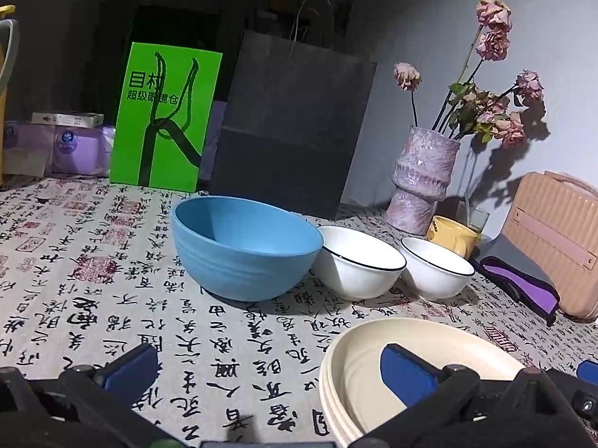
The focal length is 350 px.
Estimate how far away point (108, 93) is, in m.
3.600
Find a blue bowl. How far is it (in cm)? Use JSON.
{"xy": [246, 254], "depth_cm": 27.7}
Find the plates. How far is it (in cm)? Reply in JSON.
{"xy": [365, 385], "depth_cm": 24.6}
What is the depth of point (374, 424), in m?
0.211
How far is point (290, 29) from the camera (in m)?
2.739
